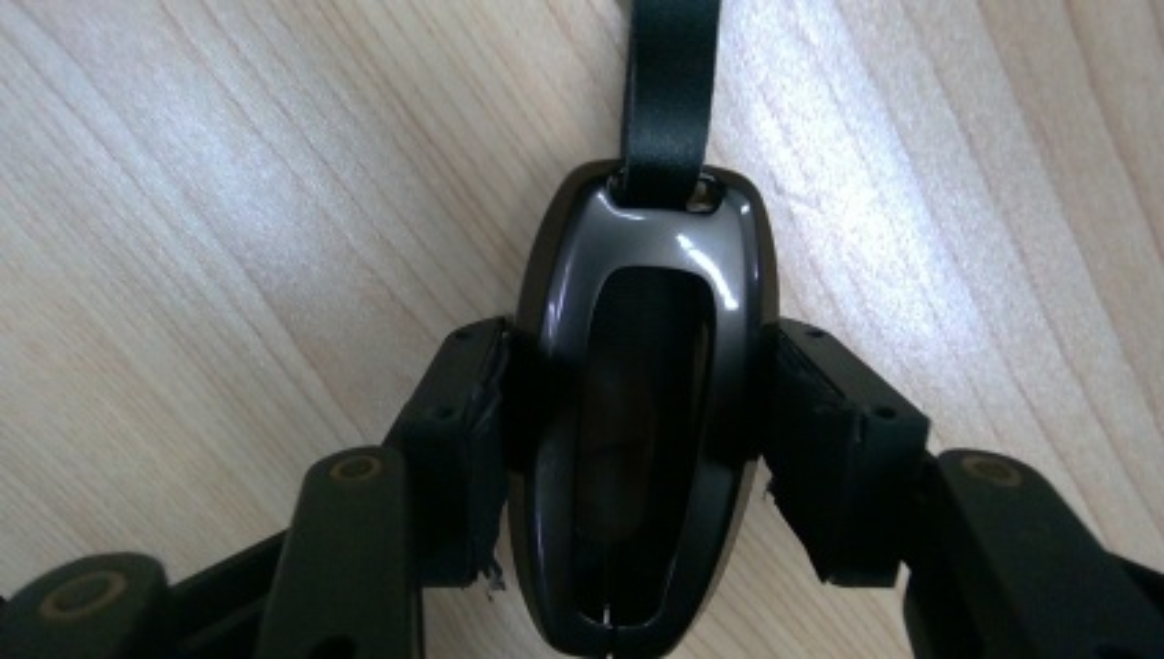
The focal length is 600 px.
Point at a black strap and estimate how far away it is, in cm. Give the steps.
Location: (673, 83)
Edges: (624, 99), (708, 106)
Apparent size = sqrt((708 - 624)^2 + (106 - 99)^2) = 84 px
Real size: about 1.1 cm
Depth = focal length * real size / apparent size = 600 * 1.1 / 84 = 7.9 cm
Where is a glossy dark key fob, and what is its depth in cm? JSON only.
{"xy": [638, 413], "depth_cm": 8.3}
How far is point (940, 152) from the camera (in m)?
0.096
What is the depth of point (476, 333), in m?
0.092
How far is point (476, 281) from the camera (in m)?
0.104
